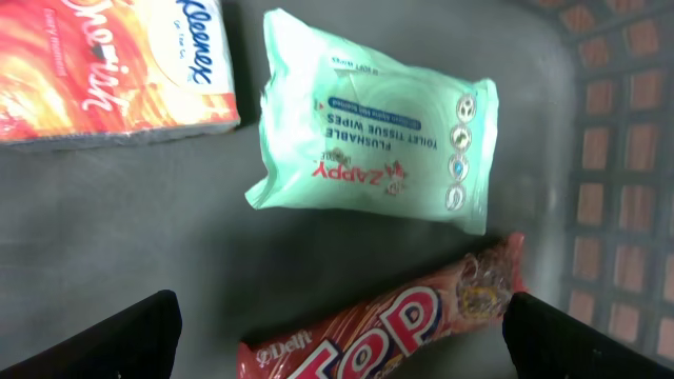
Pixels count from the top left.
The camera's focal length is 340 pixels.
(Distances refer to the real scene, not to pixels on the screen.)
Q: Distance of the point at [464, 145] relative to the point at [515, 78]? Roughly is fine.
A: approximately 7 centimetres
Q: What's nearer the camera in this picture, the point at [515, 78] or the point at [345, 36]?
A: the point at [345, 36]
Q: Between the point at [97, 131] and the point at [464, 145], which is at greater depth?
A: the point at [464, 145]
